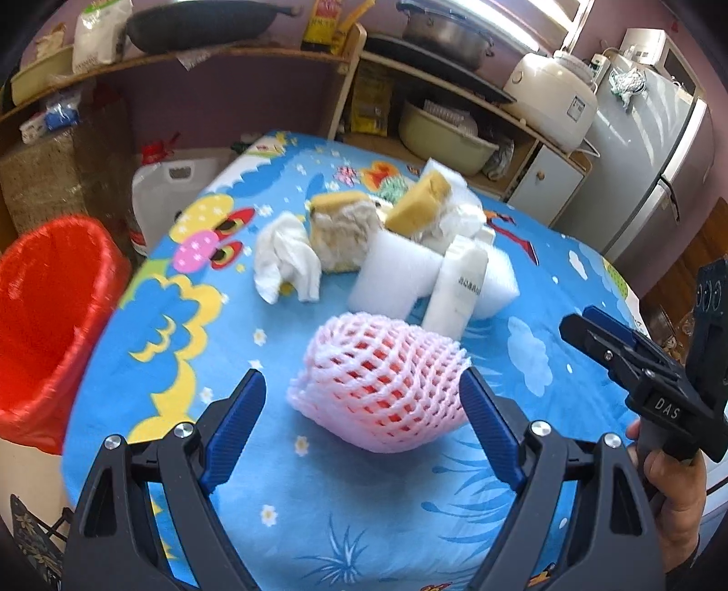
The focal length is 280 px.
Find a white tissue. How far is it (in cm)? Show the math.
Location: (284, 253)
Edge pixels: (254, 258), (317, 256)
Size in the image = sqrt((317 - 254)**2 + (258 - 256)**2) = 63 px
Real size ~ 4.8 cm
Distance = focal length * real size / size in the image = 280 * 4.8 / 63 = 21.3 cm
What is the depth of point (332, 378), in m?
0.121
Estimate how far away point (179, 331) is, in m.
0.171
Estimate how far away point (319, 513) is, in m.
0.128
